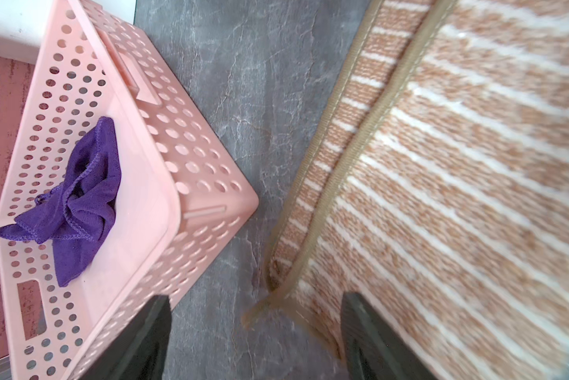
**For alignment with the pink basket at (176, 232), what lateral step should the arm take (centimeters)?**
left 3.7 cm

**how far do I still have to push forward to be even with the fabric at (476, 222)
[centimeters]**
~3.2 cm

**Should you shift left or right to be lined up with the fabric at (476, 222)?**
right

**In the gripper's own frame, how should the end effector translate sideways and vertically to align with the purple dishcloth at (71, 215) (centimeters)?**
left 21.4 cm, down 10.8 cm

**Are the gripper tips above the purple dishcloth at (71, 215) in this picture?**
no

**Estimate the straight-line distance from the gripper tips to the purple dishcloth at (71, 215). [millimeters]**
~300 mm

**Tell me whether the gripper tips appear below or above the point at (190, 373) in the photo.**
above

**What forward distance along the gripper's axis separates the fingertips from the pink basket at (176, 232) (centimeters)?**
~3.1 cm

